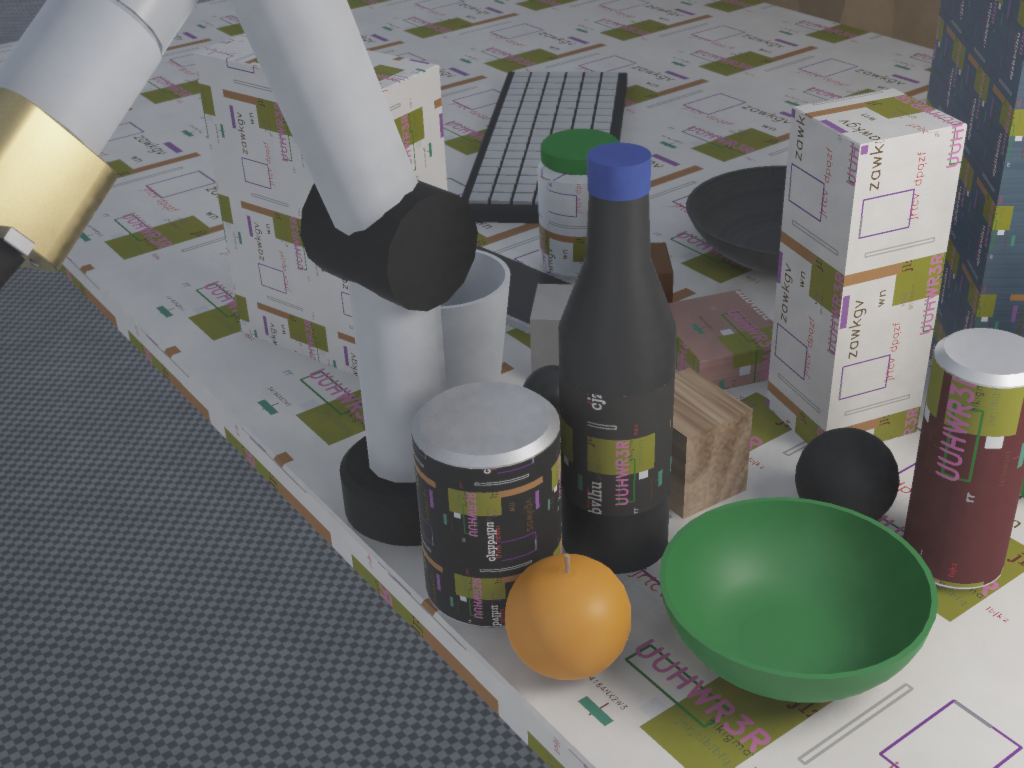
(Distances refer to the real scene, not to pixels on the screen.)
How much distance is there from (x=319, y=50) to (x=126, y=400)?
5.251 ft

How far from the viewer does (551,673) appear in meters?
0.604

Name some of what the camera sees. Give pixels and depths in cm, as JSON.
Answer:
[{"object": "bowl", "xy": [797, 597], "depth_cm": 66.3}, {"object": "box", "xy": [861, 261], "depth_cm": 70.6}]

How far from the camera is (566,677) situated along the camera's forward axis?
60.6 centimetres

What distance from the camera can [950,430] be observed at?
24.49 inches

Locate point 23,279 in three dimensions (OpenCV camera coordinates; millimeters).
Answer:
(-939, -201, 2431)

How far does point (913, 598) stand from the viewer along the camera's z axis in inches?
24.51

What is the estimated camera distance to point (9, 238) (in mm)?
469

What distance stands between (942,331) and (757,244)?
215mm

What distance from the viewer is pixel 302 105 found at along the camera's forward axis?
571 mm

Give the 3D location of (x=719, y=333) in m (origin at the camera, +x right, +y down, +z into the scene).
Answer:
(0.140, -0.034, 0.855)

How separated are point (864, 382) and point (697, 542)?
0.170 meters

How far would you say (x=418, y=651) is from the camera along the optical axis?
5.054 ft

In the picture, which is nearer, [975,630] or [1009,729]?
[1009,729]

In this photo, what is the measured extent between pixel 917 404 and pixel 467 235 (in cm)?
31.7

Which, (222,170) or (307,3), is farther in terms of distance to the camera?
(222,170)

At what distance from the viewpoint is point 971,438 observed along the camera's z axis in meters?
0.617

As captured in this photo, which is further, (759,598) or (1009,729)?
(759,598)
